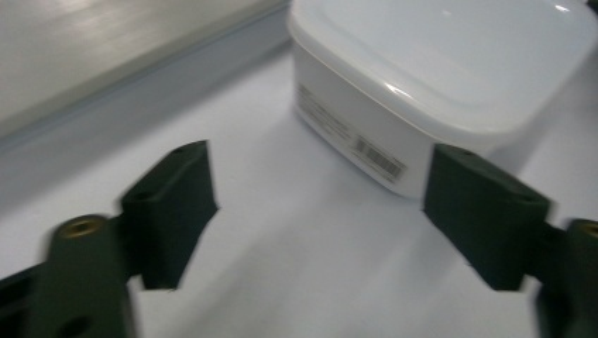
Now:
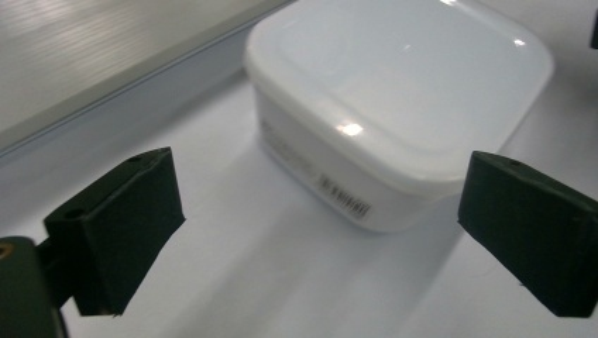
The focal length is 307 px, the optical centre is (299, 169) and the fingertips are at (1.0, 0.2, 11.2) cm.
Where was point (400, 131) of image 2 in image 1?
[441, 88]
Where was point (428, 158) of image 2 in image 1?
[470, 111]
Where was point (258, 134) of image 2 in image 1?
[294, 103]
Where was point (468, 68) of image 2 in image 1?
[510, 33]
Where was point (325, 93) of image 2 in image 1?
[368, 52]
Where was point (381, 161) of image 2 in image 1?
[423, 113]
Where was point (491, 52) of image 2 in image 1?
[533, 19]
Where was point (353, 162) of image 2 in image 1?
[394, 116]
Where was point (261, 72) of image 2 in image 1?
[306, 34]
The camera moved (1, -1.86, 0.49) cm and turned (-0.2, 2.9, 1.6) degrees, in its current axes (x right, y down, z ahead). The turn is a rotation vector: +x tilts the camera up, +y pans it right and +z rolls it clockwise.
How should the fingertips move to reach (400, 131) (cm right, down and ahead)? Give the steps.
Same point in image 1: (441, 88)
Lens distortion: small
Without the rotation = (441, 88) rotated by (0.2, -2.9, -1.6) degrees = (420, 85)
Parallax in y = 85 - 131 = -46 px
Pixels from centre = 85 - 169 = -84 px
Depth = (focal length · move down - pixels from centre · move ahead) / parallax = (307 · (-1.86) - (-84) · 0.49) / (-46) = (-571.02 - (-41.16)) / (-46) = -529.86 / (-46) = 11.5 cm
Right of the camera = (x - centre x) · depth / focal length = (400 - 299) · 11.5 / 307 = 3.8 cm
Down from the camera = (y - centre y) · depth / focal length = (131 - 169) · 11.5 / 307 = -1.4 cm
Offset = (right, down, depth) - fingertips = (3.8, -1.4, 11.5) - (1.0, 0.2, 11.2) = (2.8, -1.6, 0.3) cm
Would closing now pinch that exact spot? maybe
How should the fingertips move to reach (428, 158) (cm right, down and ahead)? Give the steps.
Same point in image 1: (470, 111)
Lens distortion: small
Without the rotation = (470, 111) rotated by (0.2, -2.9, -1.6) degrees = (449, 107)
Parallax in y = 107 - 158 = -51 px
Pixels from centre = 107 - 169 = -62 px
Depth = (focal length · move down - pixels from centre · move ahead) / parallax = (307 · (-1.86) - (-62) · 0.49) / (-51) = (-571.02 - (-30.38)) / (-51) = -540.64 / (-51) = 10.6 cm
Right of the camera = (x - centre x) · depth / focal length = (428 - 299) · 10.6 / 307 = 4.5 cm
Down from the camera = (y - centre y) · depth / focal length = (158 - 169) · 10.6 / 307 = -0.4 cm
Offset = (right, down, depth) - fingertips = (4.5, -0.4, 10.6) - (1.0, 0.2, 11.2) = (3.5, -0.6, -0.6) cm
Would closing now pinch that exact spot? maybe
